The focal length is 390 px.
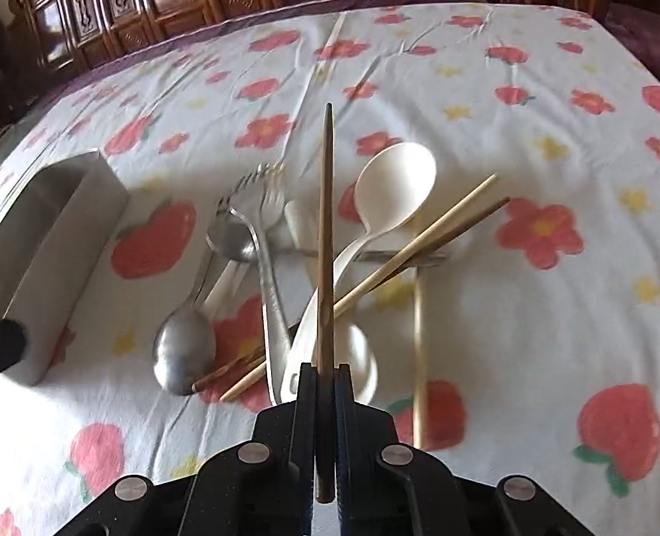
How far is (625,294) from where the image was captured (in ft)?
0.564

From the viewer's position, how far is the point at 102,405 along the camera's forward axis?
0.663ft

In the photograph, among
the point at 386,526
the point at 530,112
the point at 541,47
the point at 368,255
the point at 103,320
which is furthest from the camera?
the point at 541,47

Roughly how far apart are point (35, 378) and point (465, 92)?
0.423 meters

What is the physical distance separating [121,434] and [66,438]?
5.0 cm

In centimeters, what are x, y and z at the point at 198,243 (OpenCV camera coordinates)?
(-9.3, -1.8, 26.7)

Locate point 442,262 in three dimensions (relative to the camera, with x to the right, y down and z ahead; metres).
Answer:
(0.062, -0.003, 0.212)

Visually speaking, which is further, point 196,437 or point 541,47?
point 541,47

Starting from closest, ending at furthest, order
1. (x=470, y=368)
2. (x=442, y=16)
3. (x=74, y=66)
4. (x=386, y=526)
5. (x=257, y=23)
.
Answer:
(x=386, y=526), (x=470, y=368), (x=442, y=16), (x=257, y=23), (x=74, y=66)

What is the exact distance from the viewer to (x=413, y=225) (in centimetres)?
23.2

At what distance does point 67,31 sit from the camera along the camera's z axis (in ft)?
3.940

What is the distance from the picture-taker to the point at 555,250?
0.200 metres

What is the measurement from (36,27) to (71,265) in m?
1.872

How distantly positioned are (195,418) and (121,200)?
224mm

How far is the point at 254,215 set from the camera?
0.804 ft

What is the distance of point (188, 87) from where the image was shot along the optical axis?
463mm

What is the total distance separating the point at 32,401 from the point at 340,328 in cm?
23.3

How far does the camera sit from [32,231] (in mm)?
318

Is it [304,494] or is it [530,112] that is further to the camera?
[530,112]

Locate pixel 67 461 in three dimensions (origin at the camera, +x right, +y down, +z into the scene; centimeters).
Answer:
(-16.2, 11.8, 18.1)

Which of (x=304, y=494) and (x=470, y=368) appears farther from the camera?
(x=470, y=368)

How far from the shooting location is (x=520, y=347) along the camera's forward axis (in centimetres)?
17.3

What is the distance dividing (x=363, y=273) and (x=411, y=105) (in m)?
0.181
